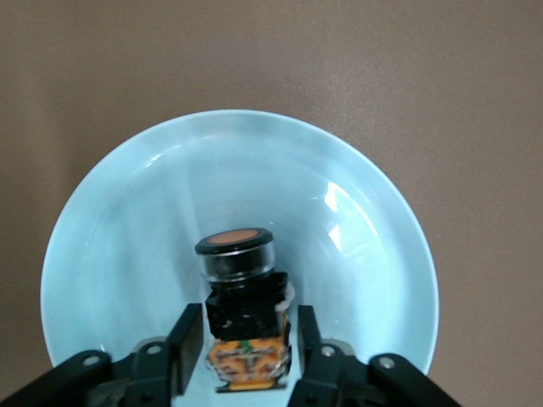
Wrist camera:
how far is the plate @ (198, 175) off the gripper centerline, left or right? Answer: left 25 mm
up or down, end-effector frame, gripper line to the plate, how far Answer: up 74 mm
